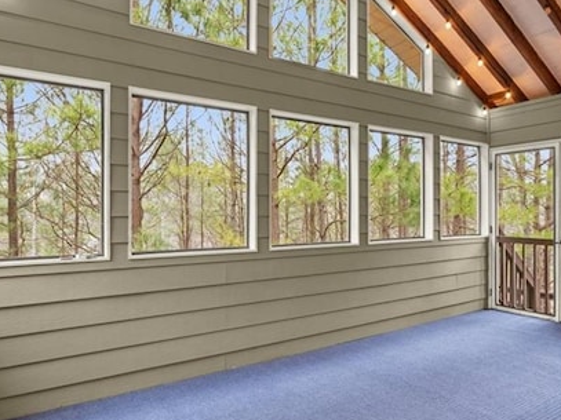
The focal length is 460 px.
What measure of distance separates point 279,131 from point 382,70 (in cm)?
155

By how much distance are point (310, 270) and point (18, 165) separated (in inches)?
95.3

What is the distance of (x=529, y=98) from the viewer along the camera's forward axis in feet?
17.6

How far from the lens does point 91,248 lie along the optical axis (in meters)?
3.19

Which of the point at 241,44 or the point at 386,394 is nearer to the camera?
the point at 386,394

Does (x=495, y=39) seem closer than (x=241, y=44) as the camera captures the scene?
No

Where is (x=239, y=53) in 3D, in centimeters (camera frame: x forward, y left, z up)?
(379, 33, 128)

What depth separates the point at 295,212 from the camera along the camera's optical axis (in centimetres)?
420

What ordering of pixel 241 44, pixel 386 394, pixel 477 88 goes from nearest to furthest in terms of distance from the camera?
pixel 386 394 < pixel 241 44 < pixel 477 88

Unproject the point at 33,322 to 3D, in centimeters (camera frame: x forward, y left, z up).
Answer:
(289, 155, -71)

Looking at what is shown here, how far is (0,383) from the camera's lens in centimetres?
279

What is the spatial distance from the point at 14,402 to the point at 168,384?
0.98m

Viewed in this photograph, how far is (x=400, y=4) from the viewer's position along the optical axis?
16.2 feet

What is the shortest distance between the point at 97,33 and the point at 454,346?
3914 millimetres

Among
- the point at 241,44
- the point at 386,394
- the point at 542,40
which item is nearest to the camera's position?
the point at 386,394

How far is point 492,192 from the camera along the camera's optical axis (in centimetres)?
566

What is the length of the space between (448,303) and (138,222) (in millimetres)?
3730

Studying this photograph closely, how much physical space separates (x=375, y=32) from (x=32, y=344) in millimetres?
4261

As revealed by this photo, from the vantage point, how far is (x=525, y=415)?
8.97 ft

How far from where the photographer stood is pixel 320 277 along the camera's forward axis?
4.20 meters

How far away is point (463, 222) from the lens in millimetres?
5574

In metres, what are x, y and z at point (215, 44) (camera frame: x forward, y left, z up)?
(3.67, 0.51, 1.30)
